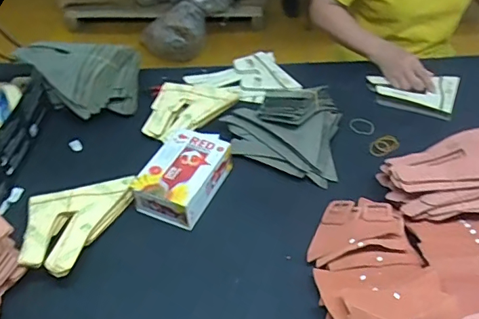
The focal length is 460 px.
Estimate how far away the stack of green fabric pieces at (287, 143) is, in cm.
90.2
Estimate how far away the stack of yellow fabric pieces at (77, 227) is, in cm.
75.1
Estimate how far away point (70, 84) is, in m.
0.915
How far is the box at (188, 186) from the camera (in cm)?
81.9
